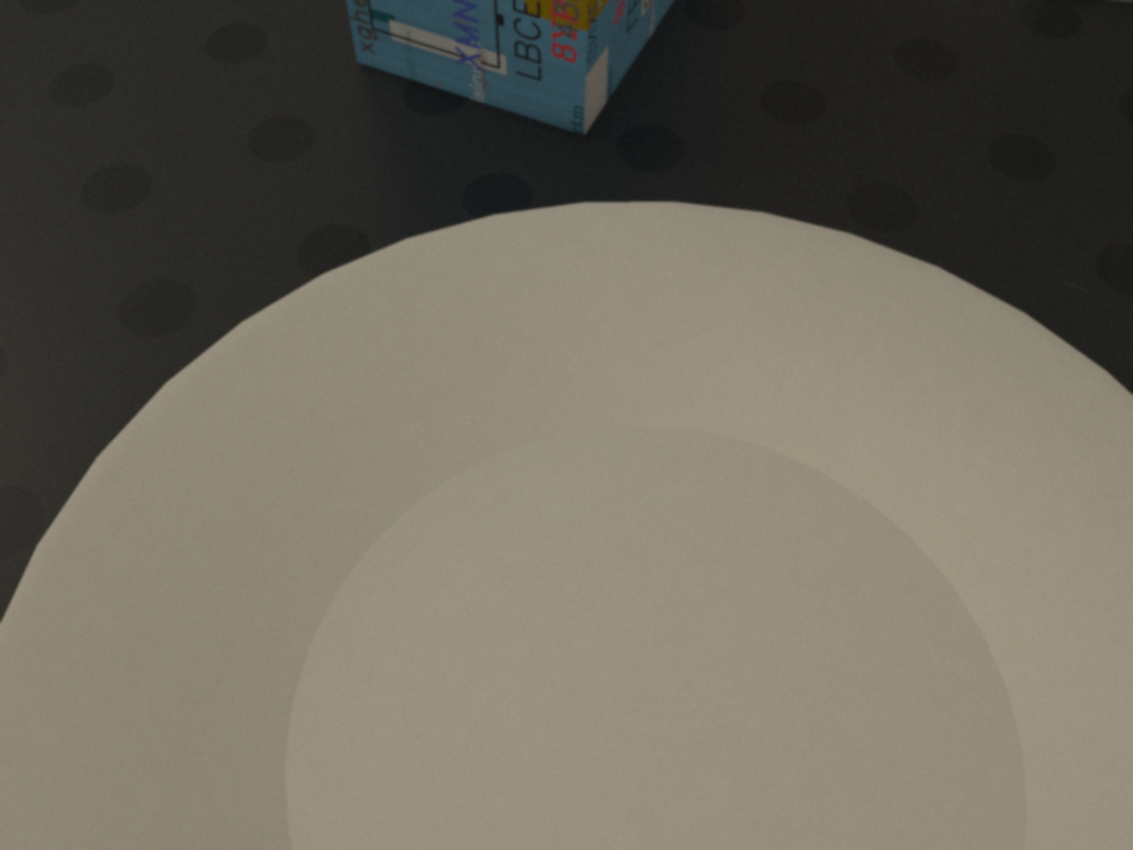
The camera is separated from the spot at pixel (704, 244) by 24.2 cm.
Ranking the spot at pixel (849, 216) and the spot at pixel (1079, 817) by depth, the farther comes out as the spot at pixel (849, 216).
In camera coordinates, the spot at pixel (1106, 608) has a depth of 20.3 cm.
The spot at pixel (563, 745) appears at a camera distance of 19.6 cm.
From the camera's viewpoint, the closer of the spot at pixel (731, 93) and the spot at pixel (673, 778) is the spot at pixel (673, 778).
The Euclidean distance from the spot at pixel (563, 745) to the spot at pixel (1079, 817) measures 8.5 cm.
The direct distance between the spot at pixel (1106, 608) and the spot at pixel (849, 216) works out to 11.1 cm.
